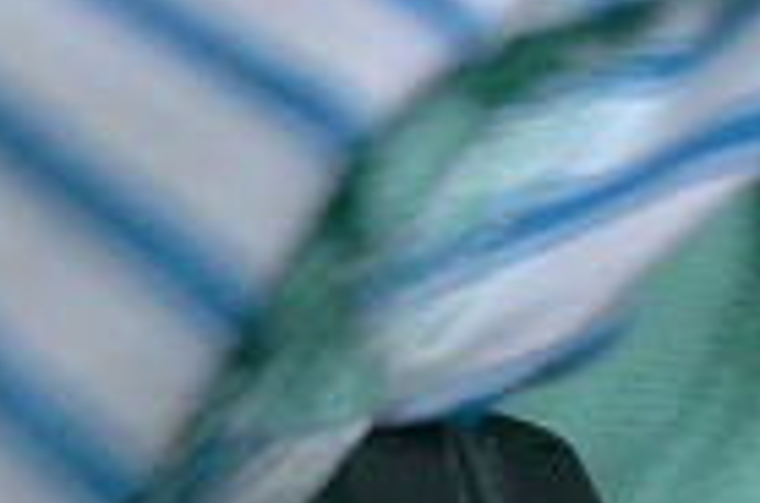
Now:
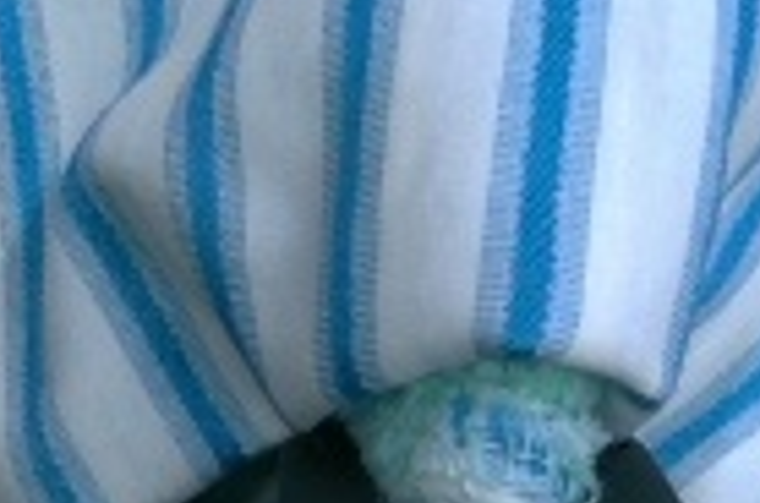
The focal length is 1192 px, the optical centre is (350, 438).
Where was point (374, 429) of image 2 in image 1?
moved
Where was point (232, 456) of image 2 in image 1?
moved
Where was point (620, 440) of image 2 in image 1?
moved
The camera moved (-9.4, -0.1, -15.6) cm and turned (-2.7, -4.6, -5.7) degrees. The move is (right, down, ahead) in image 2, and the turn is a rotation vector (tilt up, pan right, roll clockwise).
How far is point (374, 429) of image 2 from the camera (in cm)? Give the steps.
Same point in image 1: it moved, so can't triangulate
Depth by eye ~ 9.1 cm
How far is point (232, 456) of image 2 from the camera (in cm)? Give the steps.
Same point in image 1: it moved, so can't triangulate
Depth by eye ~ 9.7 cm
